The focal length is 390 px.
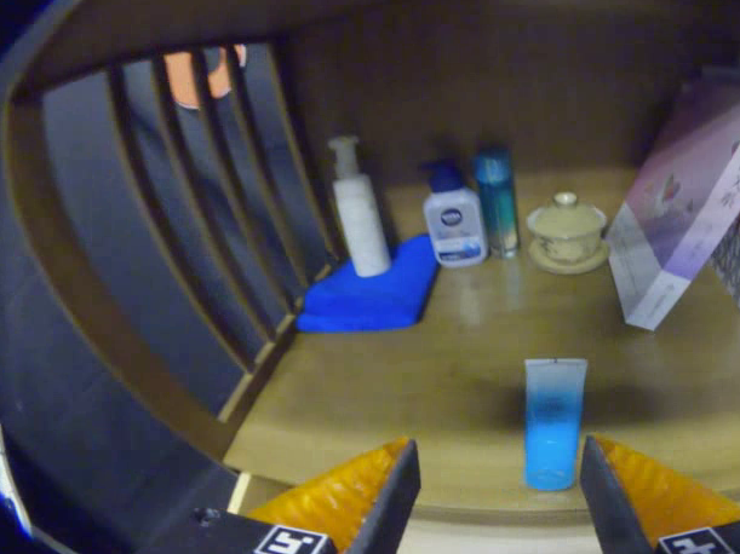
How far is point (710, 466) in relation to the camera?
5.56 inches

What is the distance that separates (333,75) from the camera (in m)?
0.386

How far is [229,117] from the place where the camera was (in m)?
0.341

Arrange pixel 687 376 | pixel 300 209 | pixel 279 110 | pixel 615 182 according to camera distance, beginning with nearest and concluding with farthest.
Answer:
pixel 687 376, pixel 615 182, pixel 279 110, pixel 300 209

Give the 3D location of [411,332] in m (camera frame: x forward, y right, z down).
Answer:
(0.368, 0.038, 0.060)

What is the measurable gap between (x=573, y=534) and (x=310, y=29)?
637 mm

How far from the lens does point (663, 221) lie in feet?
0.799

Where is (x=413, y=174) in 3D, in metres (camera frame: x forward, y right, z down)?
(0.431, 0.044, -0.133)

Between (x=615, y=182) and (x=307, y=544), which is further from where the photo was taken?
(x=615, y=182)

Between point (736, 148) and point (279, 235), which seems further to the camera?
point (279, 235)

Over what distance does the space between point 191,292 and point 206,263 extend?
37mm

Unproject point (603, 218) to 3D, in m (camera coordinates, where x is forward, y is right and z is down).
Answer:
(0.336, 0.229, -0.072)

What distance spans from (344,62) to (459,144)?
6.89 inches

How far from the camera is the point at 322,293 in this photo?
416 millimetres

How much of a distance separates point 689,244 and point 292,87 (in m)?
0.449

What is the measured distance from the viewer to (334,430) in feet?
0.956

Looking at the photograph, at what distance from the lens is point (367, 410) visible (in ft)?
0.977

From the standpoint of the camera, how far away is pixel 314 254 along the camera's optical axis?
0.485 metres

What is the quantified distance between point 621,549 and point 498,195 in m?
0.381

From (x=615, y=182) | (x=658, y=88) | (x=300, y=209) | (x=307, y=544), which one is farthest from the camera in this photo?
(x=300, y=209)

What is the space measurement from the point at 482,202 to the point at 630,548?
15.30 inches

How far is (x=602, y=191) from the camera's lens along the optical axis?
0.359 meters
